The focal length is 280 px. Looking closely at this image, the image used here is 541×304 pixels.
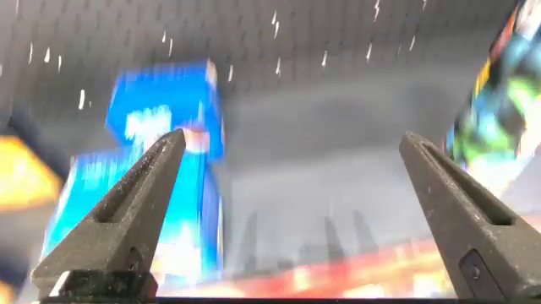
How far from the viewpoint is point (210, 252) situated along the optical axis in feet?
0.763

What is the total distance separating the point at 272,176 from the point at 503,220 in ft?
0.826

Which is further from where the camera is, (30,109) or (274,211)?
(30,109)

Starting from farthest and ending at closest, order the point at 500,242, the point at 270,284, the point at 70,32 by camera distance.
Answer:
1. the point at 70,32
2. the point at 270,284
3. the point at 500,242

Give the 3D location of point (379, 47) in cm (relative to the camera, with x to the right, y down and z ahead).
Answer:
(15.2, -15.3, 38.7)

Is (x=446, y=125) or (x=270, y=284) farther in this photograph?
(x=446, y=125)

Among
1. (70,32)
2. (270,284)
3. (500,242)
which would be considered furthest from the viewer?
(70,32)

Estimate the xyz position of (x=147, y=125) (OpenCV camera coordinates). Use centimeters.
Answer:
(-13.2, -3.3, 29.5)

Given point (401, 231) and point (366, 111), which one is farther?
point (366, 111)

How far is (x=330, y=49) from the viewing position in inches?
15.00

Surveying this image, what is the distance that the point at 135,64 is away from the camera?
35.9cm

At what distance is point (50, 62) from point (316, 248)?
38.8 centimetres

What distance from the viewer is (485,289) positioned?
7.4 centimetres

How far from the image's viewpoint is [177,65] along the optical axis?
37.5 cm

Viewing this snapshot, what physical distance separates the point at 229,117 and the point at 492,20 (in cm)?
38.4

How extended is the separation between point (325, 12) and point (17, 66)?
39.0cm

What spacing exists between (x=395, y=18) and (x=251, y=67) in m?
0.199

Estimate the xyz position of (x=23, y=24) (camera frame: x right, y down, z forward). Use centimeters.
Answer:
(-27.7, -14.9, 30.8)

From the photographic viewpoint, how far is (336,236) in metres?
0.269

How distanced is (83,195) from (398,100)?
0.390 metres

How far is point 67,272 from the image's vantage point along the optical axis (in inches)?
2.44

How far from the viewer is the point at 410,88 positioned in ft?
1.338

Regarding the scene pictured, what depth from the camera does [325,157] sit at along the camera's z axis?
0.336m
